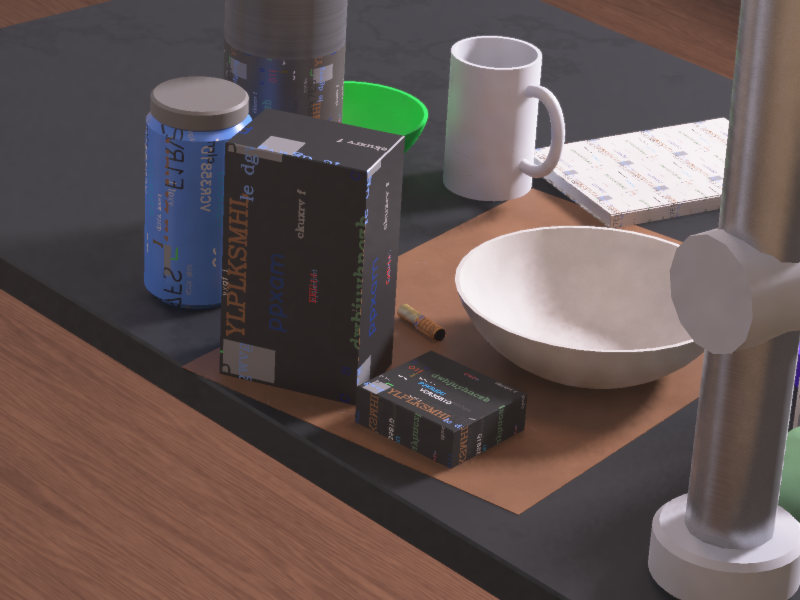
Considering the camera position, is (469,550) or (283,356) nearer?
(469,550)

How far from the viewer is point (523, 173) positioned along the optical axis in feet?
6.888

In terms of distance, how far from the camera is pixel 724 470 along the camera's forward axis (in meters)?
1.570

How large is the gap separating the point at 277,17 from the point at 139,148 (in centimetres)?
28.5

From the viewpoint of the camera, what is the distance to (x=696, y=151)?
2175 mm

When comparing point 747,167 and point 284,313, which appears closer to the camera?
point 747,167

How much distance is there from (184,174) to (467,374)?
0.247 meters

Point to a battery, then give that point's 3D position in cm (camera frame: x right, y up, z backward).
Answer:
(421,322), at (1.5, -1.6, -188.7)

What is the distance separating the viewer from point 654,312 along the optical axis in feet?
6.254

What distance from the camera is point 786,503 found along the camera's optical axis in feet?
5.431

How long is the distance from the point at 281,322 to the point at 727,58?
3.131 m

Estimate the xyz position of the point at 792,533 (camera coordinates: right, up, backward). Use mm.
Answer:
(234, -139, -1610)

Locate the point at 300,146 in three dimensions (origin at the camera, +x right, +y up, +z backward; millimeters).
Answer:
(-64, 99, -1746)

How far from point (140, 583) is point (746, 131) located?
1.830 m

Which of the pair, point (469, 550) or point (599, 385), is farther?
point (599, 385)

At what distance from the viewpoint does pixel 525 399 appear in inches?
69.42

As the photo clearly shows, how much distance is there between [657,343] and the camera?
188.4 cm

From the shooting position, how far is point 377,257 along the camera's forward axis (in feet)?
5.809

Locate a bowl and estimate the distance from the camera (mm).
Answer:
[578, 304], 1920 mm
